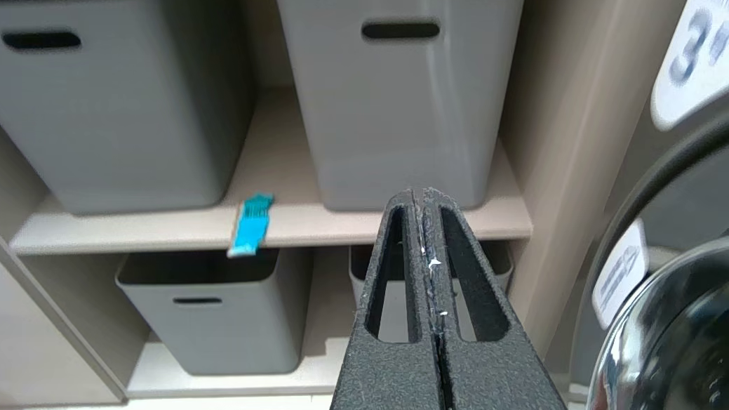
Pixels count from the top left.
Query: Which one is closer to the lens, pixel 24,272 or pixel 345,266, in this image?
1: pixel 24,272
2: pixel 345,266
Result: 1
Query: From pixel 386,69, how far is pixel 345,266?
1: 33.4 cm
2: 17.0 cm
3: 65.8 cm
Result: 3
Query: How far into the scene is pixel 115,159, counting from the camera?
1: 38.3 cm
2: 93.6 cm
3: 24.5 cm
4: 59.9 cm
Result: 4
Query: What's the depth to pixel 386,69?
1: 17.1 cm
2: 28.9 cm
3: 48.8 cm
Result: 3
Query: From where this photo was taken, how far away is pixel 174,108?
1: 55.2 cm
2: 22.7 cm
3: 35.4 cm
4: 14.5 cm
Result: 1
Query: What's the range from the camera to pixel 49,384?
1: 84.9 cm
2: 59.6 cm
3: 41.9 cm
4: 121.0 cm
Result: 1
